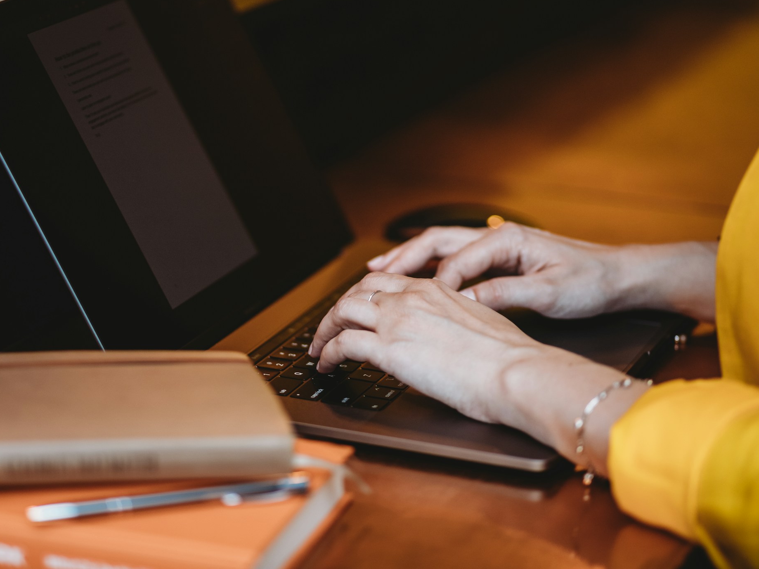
The distance between the lens and the gold bracelet is 80 cm.
Between the gold bracelet seen at (582, 426) and the silver pen seen at (171, 499), the distance is 22 cm.
